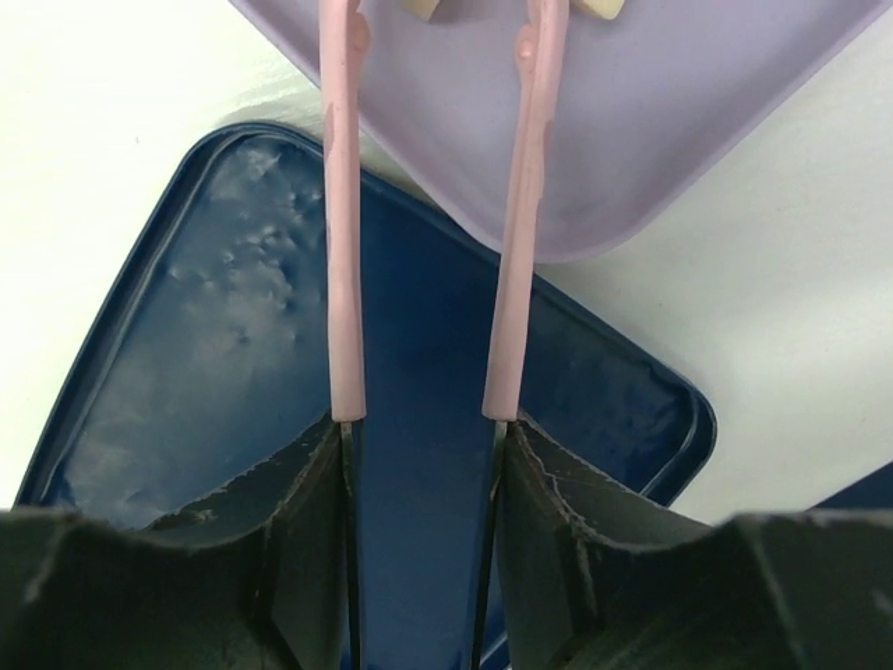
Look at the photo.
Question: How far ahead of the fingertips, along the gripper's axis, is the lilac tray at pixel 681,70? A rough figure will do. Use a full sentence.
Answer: The forward distance from the fingertips along the approach axis to the lilac tray at pixel 681,70 is 3 in.

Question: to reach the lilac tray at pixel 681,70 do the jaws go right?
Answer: yes

